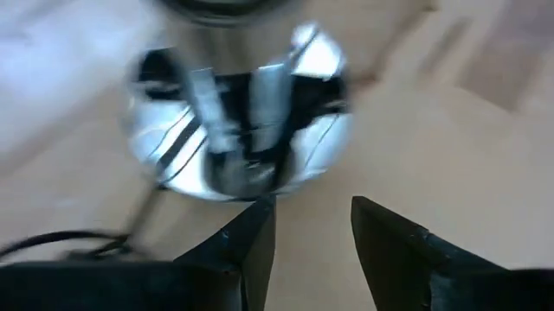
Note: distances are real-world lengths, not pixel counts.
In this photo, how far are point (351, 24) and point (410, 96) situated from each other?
0.265 feet

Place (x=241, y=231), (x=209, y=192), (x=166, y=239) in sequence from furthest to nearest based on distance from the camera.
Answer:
1. (x=166, y=239)
2. (x=209, y=192)
3. (x=241, y=231)

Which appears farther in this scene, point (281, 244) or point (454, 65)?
point (454, 65)

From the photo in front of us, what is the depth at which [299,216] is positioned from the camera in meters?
0.156

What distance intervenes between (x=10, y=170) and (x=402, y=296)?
0.210 m

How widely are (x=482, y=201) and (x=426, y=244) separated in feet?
0.427

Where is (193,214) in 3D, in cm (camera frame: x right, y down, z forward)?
(-4.7, 3.1, 15.4)

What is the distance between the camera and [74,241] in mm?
145

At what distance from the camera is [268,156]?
126mm

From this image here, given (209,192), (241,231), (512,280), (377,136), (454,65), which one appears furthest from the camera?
(454,65)

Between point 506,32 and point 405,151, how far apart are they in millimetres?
159

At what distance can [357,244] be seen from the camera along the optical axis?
9.2cm

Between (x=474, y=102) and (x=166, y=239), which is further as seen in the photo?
(x=474, y=102)

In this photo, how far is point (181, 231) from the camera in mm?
150

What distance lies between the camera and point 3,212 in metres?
0.150

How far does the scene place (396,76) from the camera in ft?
0.671

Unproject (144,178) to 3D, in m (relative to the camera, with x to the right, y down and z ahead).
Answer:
(-0.078, 0.012, 0.162)

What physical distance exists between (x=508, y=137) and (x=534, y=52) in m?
0.095

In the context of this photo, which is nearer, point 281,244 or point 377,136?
point 281,244

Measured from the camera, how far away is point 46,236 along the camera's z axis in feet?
0.478

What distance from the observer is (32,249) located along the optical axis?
142 mm

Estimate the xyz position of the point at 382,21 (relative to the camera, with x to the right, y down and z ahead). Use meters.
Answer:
(0.086, -0.115, 0.233)

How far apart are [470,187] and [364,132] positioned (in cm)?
7.0
